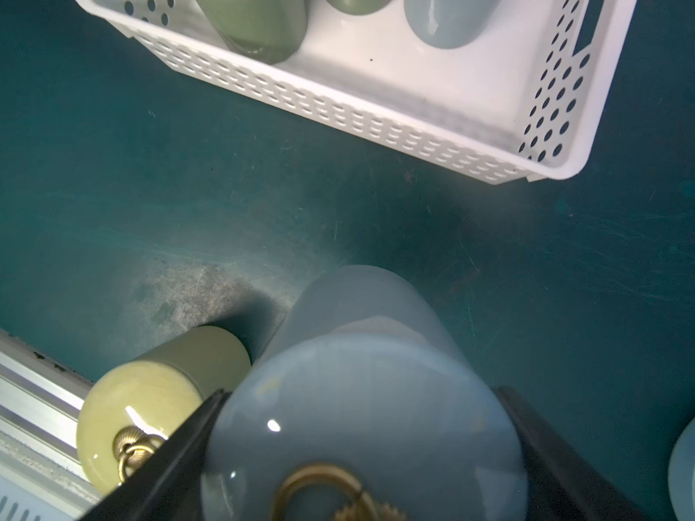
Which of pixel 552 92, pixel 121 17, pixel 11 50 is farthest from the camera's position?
pixel 11 50

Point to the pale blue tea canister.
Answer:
(361,315)

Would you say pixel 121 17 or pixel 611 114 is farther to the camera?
pixel 611 114

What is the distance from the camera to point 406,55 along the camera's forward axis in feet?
0.86

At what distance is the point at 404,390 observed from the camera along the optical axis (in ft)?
0.21

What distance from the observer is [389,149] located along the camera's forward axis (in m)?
0.27

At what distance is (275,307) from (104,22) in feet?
0.94

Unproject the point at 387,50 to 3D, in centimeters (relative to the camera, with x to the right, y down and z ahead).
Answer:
(3.6, -18.0, 26.1)

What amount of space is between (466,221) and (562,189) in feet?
0.31

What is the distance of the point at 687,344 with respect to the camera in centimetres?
27.6

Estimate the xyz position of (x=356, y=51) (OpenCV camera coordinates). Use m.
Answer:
(0.008, -0.179, 0.261)

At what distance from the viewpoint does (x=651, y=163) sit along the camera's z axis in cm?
26.8

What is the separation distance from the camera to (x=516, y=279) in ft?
0.89

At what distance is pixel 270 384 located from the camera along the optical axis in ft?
0.21

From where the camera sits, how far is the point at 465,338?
0.898 ft

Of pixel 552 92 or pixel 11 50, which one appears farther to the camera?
pixel 11 50

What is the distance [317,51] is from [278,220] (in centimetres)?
14.9

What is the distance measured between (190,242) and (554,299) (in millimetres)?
340
